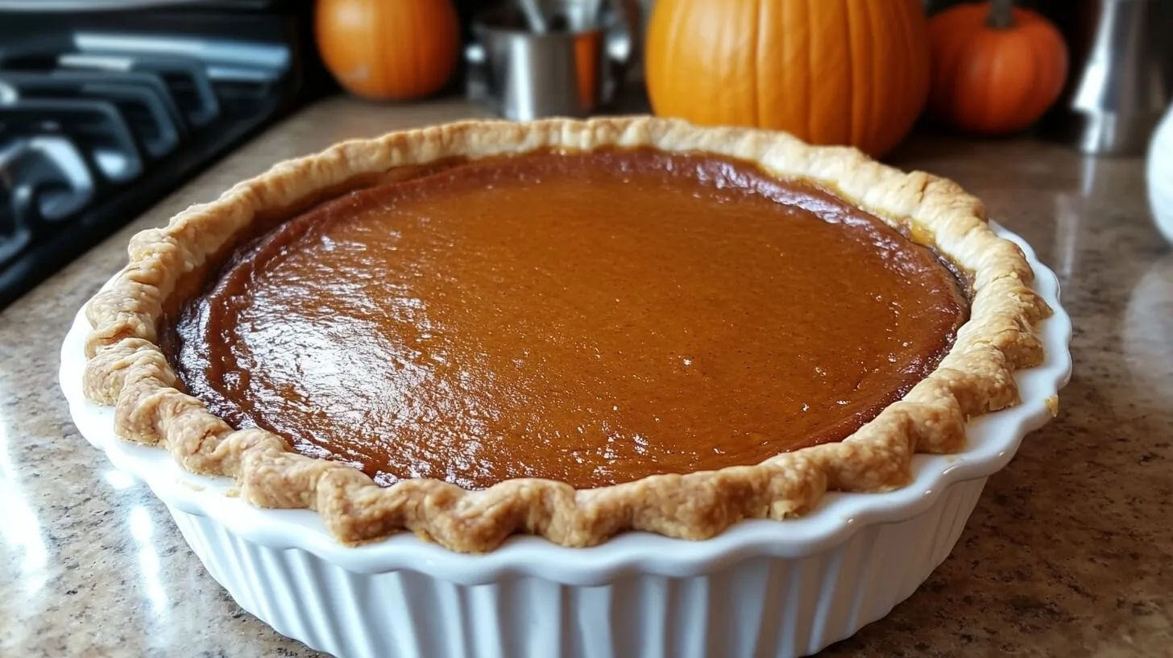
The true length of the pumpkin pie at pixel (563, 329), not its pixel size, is 26 cm.
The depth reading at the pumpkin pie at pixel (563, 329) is 43 cm.
